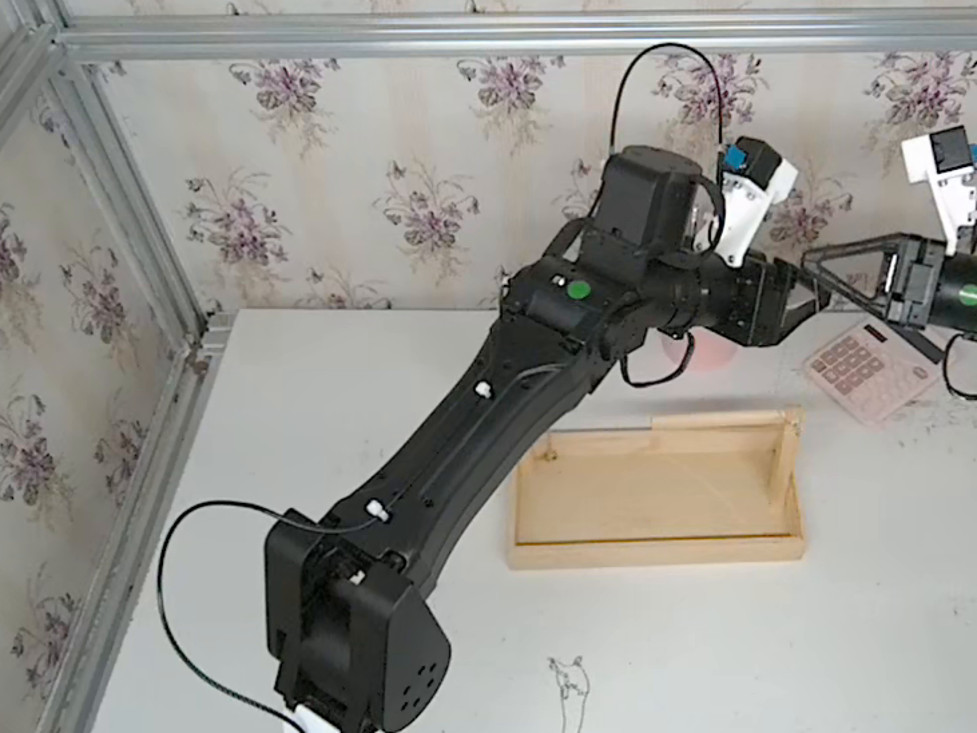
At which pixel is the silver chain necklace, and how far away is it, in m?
(574, 684), 0.922 m
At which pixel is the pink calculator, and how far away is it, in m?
(868, 369), 1.159 m
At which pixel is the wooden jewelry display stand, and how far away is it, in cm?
(726, 488), 106.7 cm
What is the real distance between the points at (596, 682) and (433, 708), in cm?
34.1
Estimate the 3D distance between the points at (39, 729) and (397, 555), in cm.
63.7
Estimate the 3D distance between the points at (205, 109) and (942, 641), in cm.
93.6
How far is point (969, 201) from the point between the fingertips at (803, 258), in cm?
12.6
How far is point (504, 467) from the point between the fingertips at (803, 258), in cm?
31.2
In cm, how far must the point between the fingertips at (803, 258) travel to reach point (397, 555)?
39.6
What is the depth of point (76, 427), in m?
1.000
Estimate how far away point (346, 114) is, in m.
1.062
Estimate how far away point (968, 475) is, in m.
1.095
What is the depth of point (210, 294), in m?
1.228
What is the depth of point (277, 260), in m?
1.195
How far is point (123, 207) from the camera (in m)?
1.092
